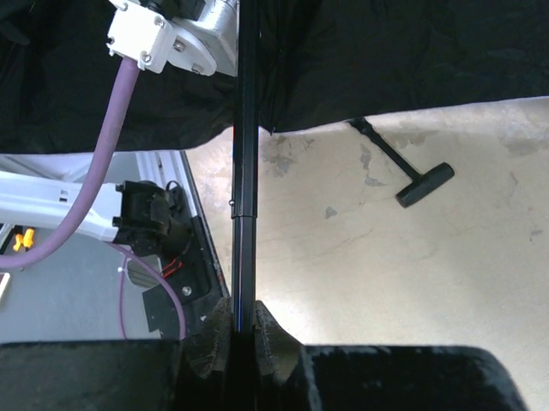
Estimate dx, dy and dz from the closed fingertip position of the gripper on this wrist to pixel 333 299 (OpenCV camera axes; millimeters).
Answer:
(86, 82, 333)

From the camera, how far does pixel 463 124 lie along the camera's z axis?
50.7 cm

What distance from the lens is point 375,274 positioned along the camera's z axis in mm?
471

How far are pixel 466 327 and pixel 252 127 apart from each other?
1.305 feet

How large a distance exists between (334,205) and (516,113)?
25.3 cm

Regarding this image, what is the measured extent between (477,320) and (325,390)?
0.446 metres

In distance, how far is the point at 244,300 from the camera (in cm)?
11.0

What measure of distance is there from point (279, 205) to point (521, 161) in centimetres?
30.8

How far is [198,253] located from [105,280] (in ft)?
0.607

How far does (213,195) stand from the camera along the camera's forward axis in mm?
611

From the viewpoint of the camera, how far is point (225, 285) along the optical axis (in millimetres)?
543

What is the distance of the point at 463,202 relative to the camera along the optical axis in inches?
18.43

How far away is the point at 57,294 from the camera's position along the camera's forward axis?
64.1 centimetres

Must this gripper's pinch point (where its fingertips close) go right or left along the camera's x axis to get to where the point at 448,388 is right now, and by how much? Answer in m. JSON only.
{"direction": "right", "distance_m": 0.028}

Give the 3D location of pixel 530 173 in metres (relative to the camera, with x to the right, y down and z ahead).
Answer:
(0.299, -0.038, 0.456)

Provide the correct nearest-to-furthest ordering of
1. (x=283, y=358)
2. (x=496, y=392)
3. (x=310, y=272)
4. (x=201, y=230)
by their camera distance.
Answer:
(x=496, y=392) < (x=283, y=358) < (x=310, y=272) < (x=201, y=230)

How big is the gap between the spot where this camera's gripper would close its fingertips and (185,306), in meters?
0.427

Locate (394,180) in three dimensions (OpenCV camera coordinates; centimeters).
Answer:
(15.9, -3.4, 51.1)

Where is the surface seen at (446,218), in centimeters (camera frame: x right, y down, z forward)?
(20.8, 1.6, 46.8)

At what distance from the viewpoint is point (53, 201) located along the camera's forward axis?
408 mm

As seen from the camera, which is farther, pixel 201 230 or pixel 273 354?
pixel 201 230

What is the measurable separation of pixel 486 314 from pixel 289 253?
0.790ft

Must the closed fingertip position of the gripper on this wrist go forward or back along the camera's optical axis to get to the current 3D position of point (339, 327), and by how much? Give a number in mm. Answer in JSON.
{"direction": "forward", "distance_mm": 316}

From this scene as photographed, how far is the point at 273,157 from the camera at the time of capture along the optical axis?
0.598 meters

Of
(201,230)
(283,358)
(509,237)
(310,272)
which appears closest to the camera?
(283,358)

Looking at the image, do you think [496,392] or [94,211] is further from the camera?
[94,211]

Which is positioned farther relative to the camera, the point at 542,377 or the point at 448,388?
the point at 542,377
